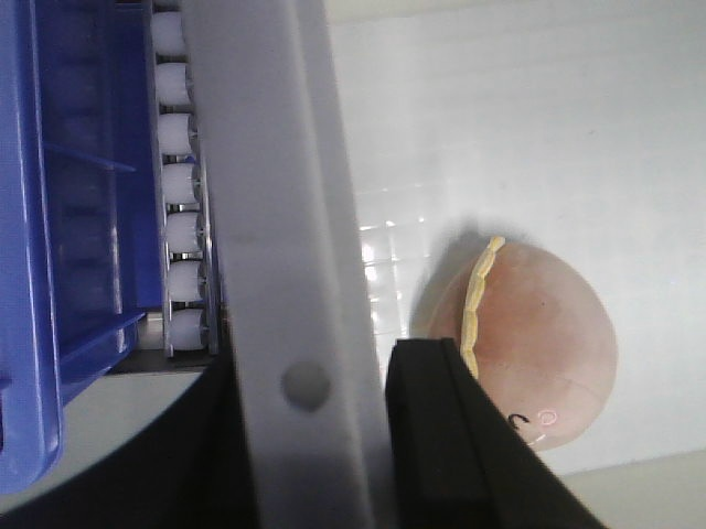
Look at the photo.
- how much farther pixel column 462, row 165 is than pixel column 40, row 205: 2.2 in
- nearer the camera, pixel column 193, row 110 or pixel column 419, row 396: Pixel column 419, row 396
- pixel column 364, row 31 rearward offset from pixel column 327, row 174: 9.0 in
